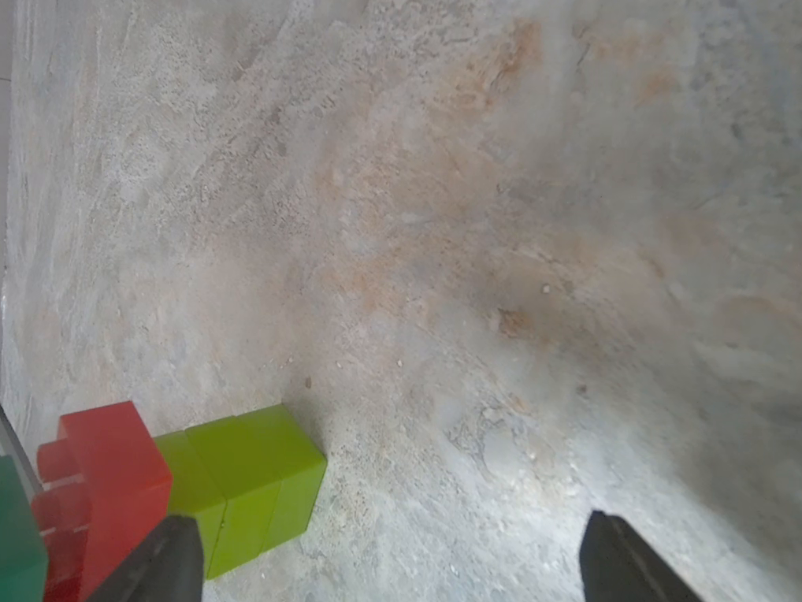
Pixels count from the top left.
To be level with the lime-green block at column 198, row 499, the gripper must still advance 5 cm.
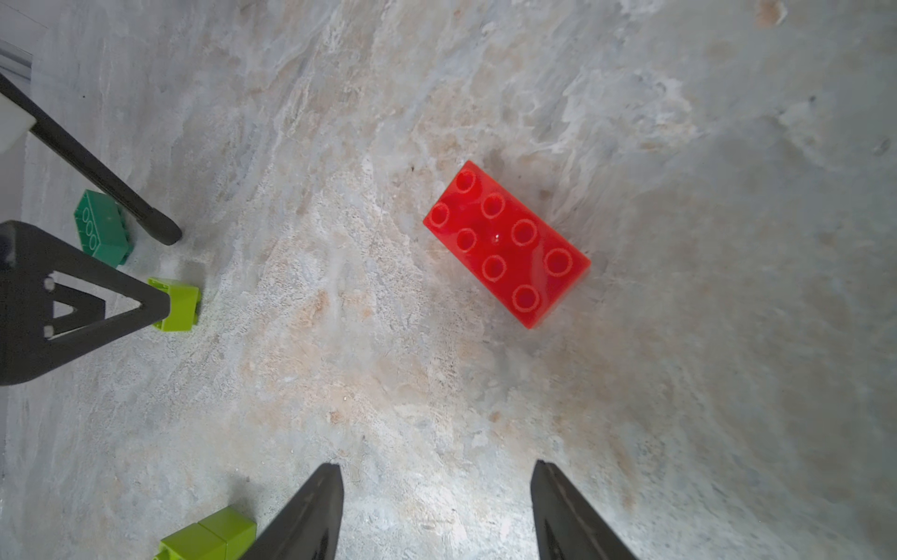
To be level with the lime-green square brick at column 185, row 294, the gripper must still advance 14 cm.
